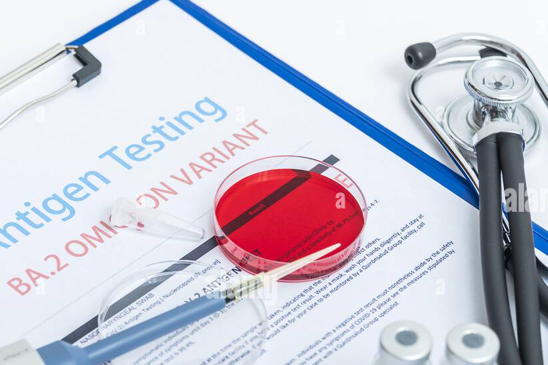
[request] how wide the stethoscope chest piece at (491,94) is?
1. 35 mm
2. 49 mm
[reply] 2. 49 mm
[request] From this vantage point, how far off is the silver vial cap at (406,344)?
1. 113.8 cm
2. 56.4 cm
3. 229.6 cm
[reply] 2. 56.4 cm
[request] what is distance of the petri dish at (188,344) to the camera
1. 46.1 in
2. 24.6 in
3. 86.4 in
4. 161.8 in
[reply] 2. 24.6 in
